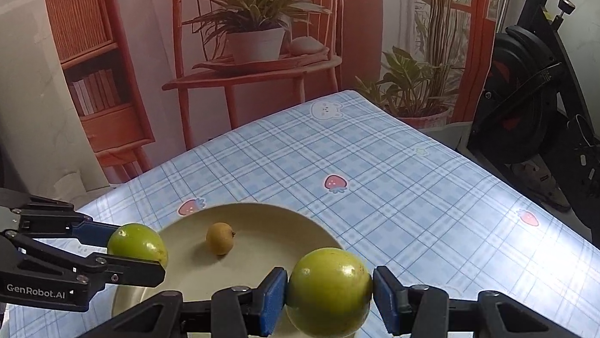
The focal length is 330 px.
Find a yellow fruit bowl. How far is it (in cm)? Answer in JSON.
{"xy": [273, 236], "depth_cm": 29.8}
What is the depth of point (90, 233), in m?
0.19
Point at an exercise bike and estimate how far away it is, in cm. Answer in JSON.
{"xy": [520, 123], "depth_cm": 97.2}
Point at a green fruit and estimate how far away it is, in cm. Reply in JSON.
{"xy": [331, 286], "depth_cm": 11.6}
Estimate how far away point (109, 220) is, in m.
0.33
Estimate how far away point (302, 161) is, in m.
0.40
